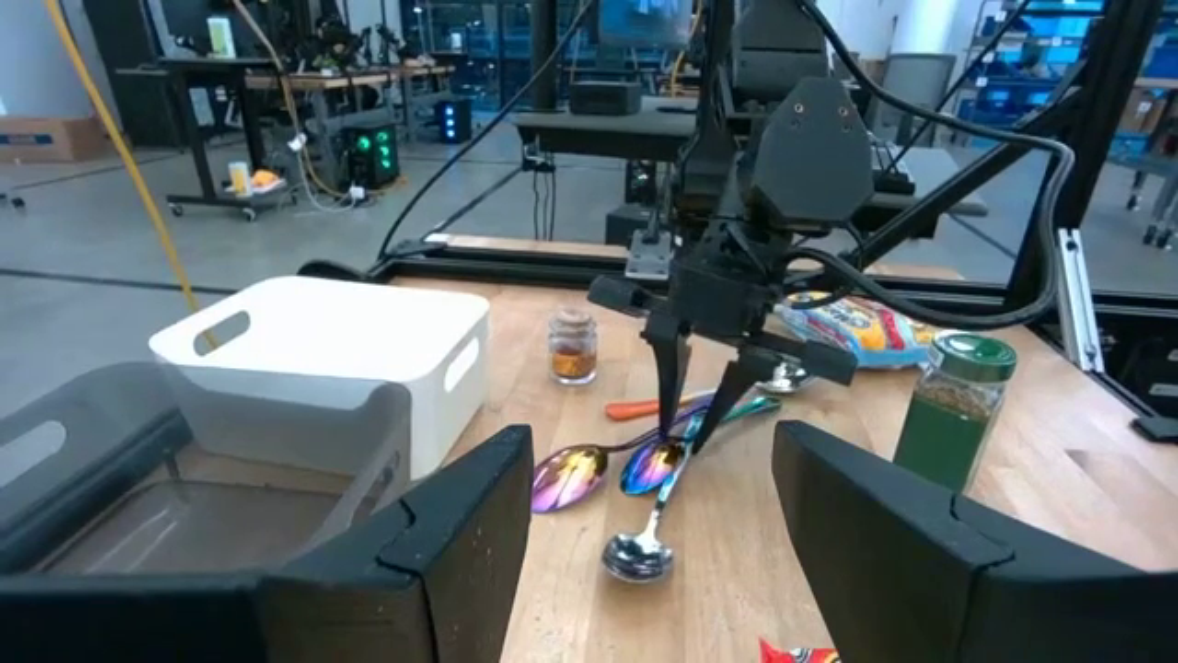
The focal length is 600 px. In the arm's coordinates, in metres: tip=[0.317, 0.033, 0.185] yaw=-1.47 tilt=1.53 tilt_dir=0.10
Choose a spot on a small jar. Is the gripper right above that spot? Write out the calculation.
Small jar: at (575, 345)
Going straight down, the gripper lands: below the image
Gap right in the image ≈ -0.023 m
Gap up in the image ≈ 0.357 m
Image right, in the arm's axes = (cos(yaw), sin(yaw)) = (cos(-1.47), sin(-1.47)) = (0.101, -0.995)
Image up, in the arm's axes = (-sin(yaw), cos(yaw)) = (0.995, 0.101)
Move = gap right · image right + gap up · image up = -0.023 · (0.101, -0.995) + 0.357 · (0.995, 0.101) = (0.353, 0.059) m
Goal = tip + move = (0.317, 0.033) + (0.353, 0.059) = (0.670, 0.092) m
Length of the move = √(0.353² + 0.059²) = 0.358 m
Lined up (within 0.02 m)? 0.358 ≥ 0.02, so no
